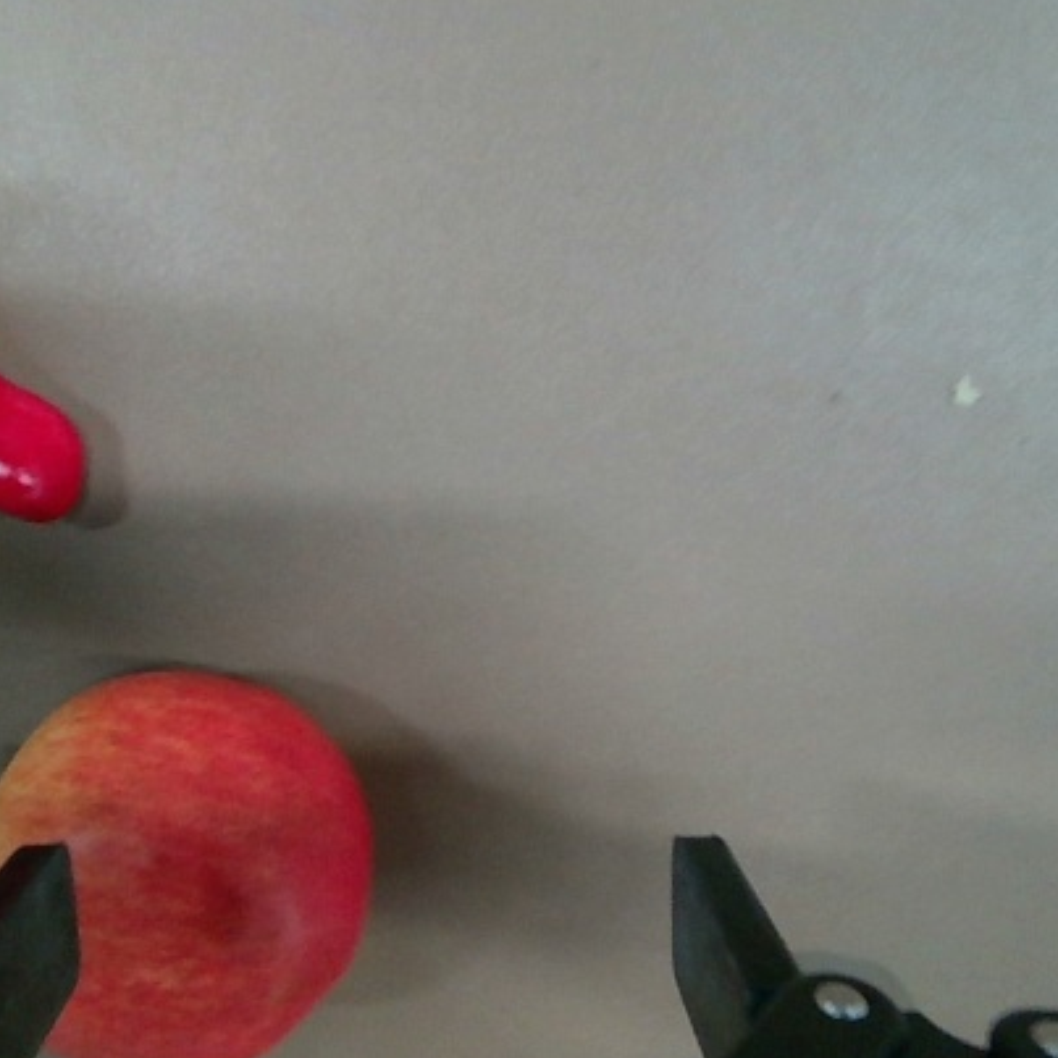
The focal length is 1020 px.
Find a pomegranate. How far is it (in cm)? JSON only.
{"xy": [208, 812], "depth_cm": 18.0}
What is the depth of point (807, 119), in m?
0.207
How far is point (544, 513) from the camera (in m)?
0.221
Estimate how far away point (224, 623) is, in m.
0.233
